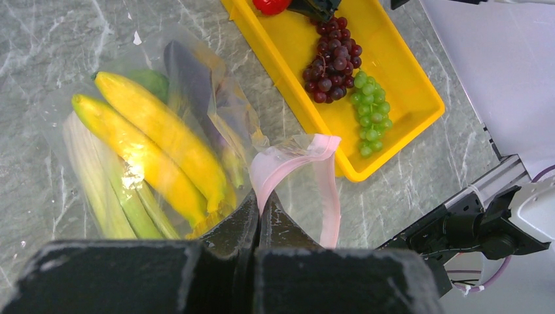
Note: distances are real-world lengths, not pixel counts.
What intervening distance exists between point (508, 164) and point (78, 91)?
0.81m

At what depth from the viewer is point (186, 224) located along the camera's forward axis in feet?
0.95

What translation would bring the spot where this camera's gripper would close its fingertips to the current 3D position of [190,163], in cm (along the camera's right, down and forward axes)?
(-8.0, -1.3, 13.2)

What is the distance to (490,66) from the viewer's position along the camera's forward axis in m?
0.61

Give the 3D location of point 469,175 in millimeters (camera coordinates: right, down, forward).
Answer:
(388, 34, 563)

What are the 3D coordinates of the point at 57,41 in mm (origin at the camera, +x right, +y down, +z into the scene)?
(-276, -147, 351)

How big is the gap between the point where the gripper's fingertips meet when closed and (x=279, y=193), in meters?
0.26

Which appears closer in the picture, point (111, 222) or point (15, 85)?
point (111, 222)

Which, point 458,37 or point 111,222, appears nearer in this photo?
point 111,222

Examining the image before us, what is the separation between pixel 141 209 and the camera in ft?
0.92

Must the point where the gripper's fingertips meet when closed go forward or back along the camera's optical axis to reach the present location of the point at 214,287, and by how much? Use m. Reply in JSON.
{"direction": "back", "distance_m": 0.105}

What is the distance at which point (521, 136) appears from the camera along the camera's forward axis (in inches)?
23.96

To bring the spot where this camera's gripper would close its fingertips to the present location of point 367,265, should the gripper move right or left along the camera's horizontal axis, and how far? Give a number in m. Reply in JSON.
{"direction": "right", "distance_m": 0.017}

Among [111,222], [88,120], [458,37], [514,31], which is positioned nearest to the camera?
[88,120]

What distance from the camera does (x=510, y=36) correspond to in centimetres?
56.2

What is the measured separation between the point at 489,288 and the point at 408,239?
0.20m

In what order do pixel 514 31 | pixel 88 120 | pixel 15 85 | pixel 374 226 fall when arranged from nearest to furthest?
pixel 88 120
pixel 15 85
pixel 374 226
pixel 514 31

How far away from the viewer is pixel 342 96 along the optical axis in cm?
43.9

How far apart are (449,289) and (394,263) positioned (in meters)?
0.57

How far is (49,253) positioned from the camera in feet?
0.11

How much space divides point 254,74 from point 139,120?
0.21 m

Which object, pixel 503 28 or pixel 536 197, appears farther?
pixel 503 28

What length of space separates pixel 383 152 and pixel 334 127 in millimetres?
87

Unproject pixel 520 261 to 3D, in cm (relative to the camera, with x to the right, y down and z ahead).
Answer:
(48.6, 20.4, 55.6)

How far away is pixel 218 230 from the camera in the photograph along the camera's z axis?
0.09 metres

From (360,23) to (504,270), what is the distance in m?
0.54

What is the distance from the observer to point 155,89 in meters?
0.32
